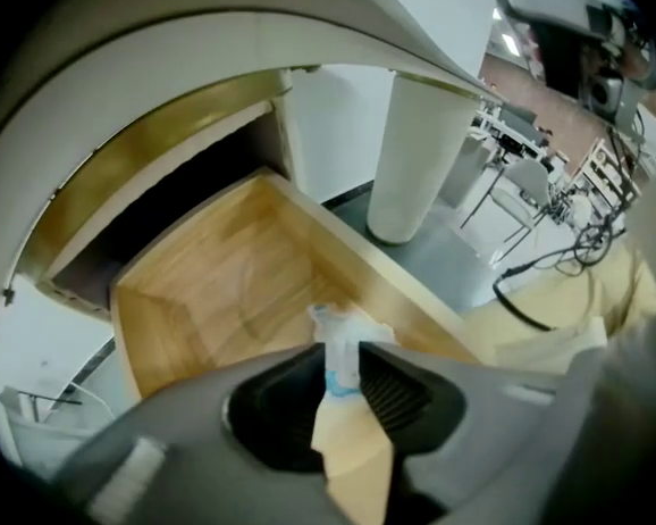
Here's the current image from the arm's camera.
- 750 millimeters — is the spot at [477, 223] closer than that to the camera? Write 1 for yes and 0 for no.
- 0
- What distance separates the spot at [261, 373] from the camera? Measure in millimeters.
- Around 65 millimeters.
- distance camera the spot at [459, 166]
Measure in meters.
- The spot at [459, 166] sits about 1.274 meters away.
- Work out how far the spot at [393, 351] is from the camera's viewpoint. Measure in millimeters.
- Around 88 millimeters.
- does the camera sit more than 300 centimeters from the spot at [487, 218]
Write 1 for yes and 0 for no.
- 0
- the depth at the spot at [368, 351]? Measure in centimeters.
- Roughly 9.7 centimeters.
